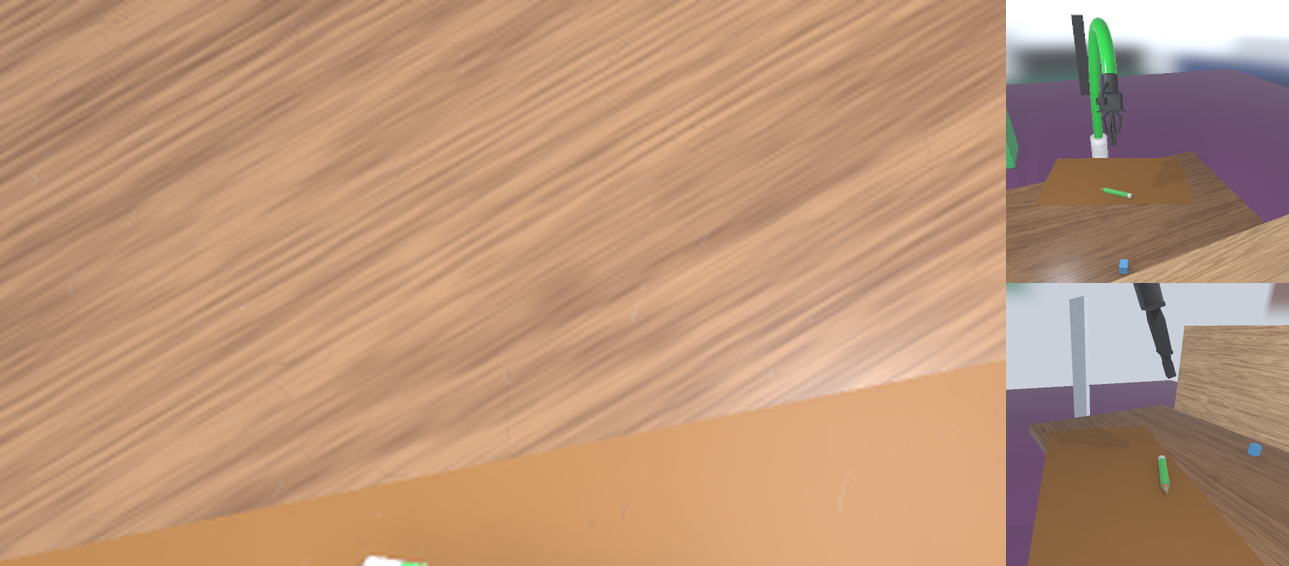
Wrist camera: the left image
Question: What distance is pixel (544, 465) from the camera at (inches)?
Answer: 14.5 in

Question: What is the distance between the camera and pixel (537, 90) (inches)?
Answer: 16.5 in

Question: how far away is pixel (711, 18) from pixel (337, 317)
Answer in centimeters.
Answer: 20.6 cm

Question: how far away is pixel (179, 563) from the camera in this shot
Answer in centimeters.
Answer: 37.2 cm

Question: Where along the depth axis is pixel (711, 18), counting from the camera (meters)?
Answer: 0.420 m

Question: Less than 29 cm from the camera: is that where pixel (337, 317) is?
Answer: No

